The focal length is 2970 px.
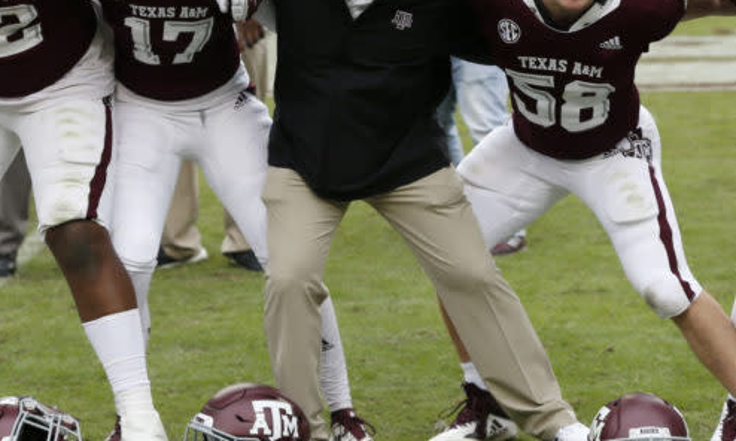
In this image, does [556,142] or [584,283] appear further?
[584,283]

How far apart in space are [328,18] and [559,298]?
157 inches

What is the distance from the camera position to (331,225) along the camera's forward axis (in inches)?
323

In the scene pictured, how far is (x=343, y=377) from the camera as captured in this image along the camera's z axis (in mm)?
8641

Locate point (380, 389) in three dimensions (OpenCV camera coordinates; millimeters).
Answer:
(41, 553, 9729)

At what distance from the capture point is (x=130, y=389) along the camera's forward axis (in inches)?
317

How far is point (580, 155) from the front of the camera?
837 cm

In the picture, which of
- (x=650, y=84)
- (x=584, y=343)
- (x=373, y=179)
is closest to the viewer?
(x=373, y=179)

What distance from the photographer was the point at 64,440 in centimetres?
764

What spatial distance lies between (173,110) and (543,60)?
3.75 ft

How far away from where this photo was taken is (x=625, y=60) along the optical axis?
8.07 m

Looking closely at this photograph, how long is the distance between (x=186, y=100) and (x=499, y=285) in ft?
3.55

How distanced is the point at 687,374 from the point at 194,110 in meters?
2.18

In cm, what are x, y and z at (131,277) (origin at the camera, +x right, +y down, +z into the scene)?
(-67, 16, 837)

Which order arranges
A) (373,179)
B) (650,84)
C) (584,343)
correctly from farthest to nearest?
1. (650,84)
2. (584,343)
3. (373,179)

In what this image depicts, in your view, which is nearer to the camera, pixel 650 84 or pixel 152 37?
pixel 152 37

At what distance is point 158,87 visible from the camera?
850 centimetres

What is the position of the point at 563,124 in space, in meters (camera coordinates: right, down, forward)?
(0.55, -0.27, 8.28)

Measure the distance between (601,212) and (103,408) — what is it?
1918 millimetres

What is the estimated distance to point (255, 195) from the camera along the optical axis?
332 inches

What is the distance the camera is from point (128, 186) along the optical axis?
840 centimetres

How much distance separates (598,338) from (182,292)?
7.27ft
